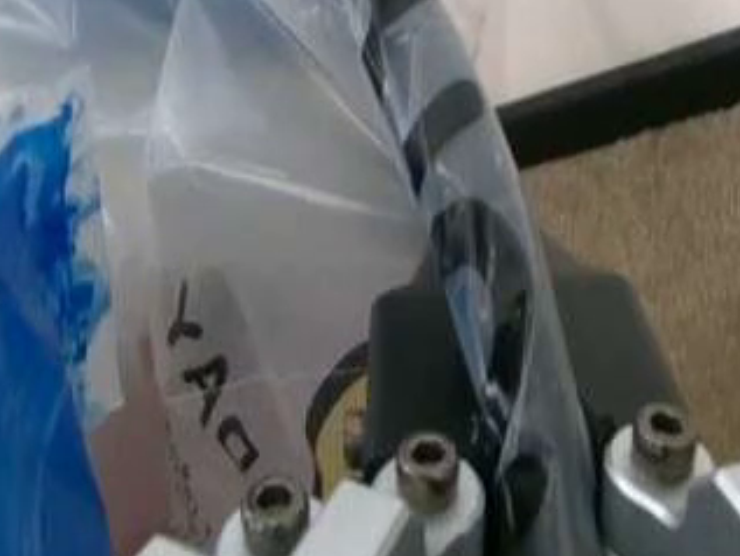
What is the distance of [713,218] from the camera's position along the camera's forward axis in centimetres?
48.1

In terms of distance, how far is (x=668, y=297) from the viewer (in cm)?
48.1

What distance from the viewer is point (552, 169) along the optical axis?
56.1cm

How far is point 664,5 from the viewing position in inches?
18.09

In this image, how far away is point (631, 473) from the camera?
89 mm

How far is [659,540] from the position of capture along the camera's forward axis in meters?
0.086

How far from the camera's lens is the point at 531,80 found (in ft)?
1.716

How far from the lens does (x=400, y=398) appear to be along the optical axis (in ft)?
0.331
